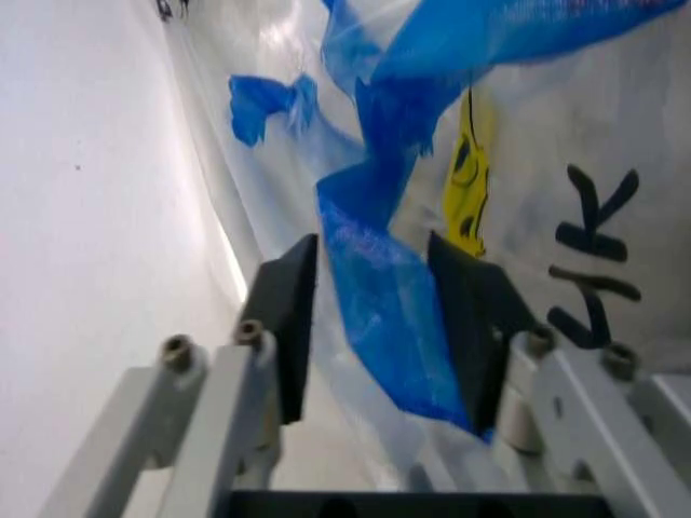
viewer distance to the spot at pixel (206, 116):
25.2 cm
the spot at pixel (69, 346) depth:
24.8 cm
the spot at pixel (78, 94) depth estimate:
23.6 cm
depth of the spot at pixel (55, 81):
23.0 cm
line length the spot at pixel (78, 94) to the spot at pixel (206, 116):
8.4 cm
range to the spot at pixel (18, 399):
23.8 cm
